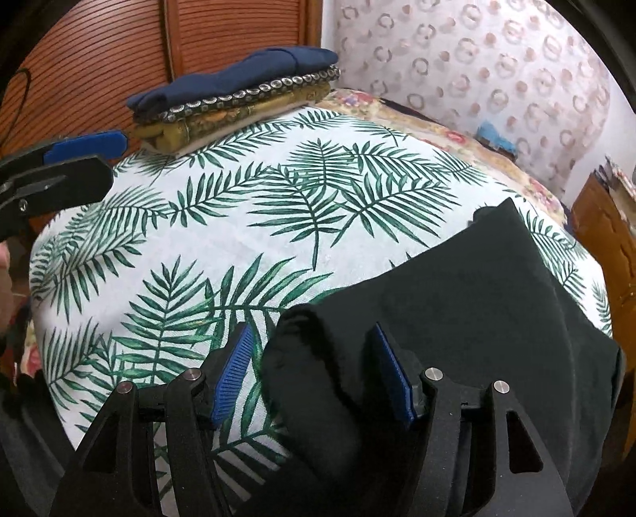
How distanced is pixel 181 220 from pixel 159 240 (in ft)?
0.080

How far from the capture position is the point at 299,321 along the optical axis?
12.2 cm

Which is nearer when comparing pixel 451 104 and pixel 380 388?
pixel 380 388

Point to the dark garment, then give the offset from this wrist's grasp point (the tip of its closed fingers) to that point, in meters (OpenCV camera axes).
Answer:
(457, 318), offset (0.081, -0.006, -0.012)

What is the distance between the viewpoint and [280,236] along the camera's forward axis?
6.64 inches

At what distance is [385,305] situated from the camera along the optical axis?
12.7cm

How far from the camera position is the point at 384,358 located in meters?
0.094

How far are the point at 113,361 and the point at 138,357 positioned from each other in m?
0.022

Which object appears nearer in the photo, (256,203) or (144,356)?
(144,356)

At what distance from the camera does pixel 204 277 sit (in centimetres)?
14.7

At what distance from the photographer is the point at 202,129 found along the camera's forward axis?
23.0 centimetres

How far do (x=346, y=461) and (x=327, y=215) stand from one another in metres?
0.159

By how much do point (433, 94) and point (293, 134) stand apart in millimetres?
1819

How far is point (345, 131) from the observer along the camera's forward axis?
279 mm

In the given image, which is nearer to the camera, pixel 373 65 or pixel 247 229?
pixel 247 229

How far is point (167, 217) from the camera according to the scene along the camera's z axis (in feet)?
0.594

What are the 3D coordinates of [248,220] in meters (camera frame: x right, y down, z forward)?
(-0.047, -0.033, 0.178)

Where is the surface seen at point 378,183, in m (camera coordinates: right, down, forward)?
(0.062, -0.073, 0.210)
